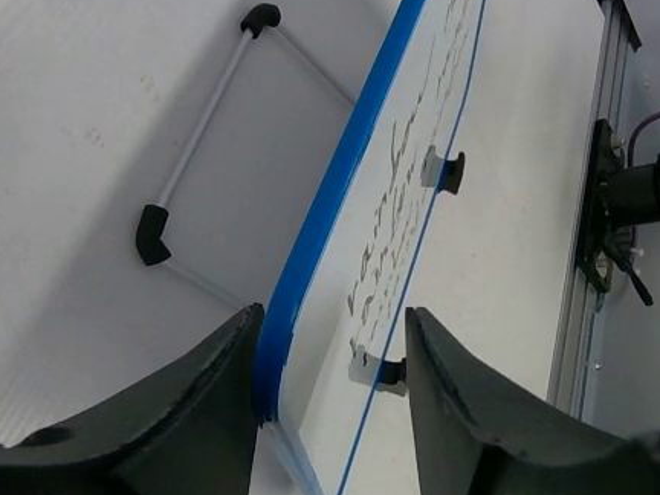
How far does the camera sit from pixel x=381, y=480?
~34.4 centimetres
distance camera pixel x=373, y=286
~21.2 centimetres
Is the gap between the camera and pixel x=326, y=385 smaller than 20 centimetres?
Yes
Depth to pixel x=647, y=81, please.
~84.4 centimetres
Pixel x=286, y=60 or pixel x=482, y=191: which one is nearer the camera?
Pixel x=286, y=60
Range to pixel x=112, y=197?
~25.6 centimetres
Please give distance of pixel x=647, y=81 from pixel x=286, y=60.
~71.2 centimetres
distance from pixel x=482, y=191 to pixel x=381, y=480?
~23.5 centimetres
